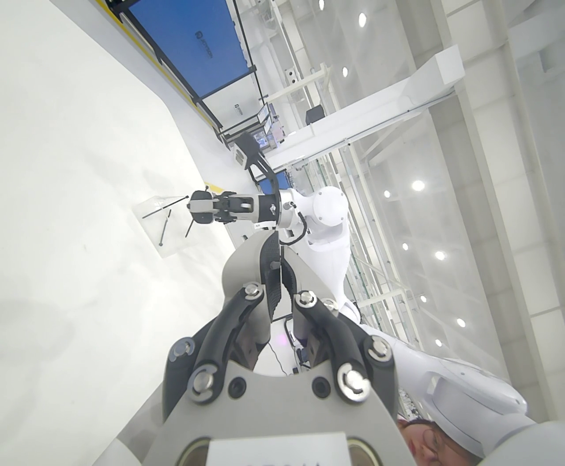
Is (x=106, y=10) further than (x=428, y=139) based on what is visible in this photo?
No

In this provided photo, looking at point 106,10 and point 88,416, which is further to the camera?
point 106,10

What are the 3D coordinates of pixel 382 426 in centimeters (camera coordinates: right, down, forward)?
(2.6, 4.7, 4.8)

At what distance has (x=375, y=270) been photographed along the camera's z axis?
14.212 ft

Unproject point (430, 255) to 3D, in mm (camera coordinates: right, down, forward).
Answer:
(2862, 364, 3650)

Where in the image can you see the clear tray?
[150, 227]

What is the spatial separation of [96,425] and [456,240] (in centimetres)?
432.8

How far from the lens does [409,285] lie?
4254 mm

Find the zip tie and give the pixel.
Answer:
(190, 229)

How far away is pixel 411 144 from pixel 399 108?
810mm

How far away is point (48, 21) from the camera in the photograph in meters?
0.283

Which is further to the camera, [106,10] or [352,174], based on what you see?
[352,174]

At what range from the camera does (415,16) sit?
2624 mm

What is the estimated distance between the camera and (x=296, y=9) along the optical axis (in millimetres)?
3651

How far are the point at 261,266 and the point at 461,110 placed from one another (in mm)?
3928

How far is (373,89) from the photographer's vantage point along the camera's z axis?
3292 mm

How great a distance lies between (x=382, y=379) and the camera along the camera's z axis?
0.198 feet

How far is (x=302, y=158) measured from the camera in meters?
3.131

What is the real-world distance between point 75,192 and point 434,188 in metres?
4.152
